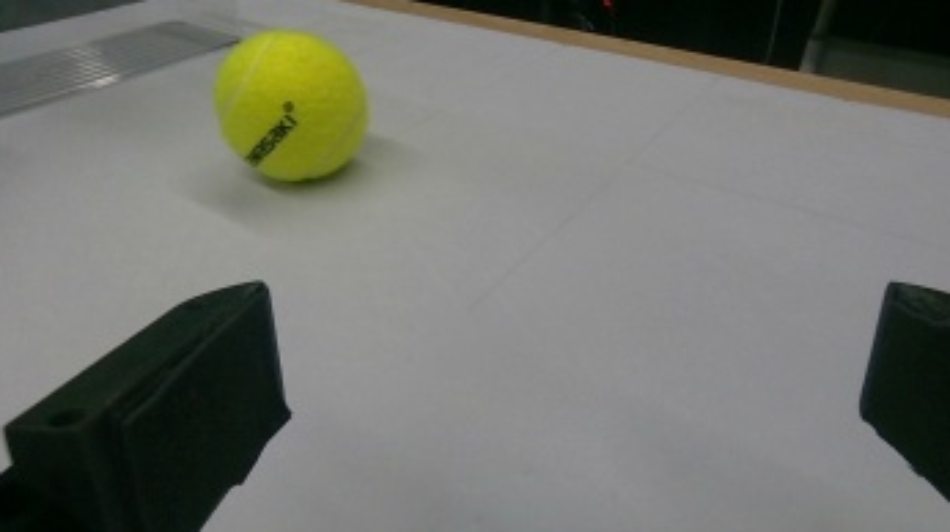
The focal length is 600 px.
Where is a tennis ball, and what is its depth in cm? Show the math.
Pixel: (289, 86)
Endpoints: (215, 105), (366, 105)
Size in the image = 366 − 215 = 151 px
Real size ≈ 6.2 cm
Distance = focal length × real size ÷ size in the image = 600 × 6.2 ÷ 151 = 24.6 cm
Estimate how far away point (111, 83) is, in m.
0.384
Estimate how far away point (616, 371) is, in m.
0.191
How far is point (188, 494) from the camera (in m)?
0.067
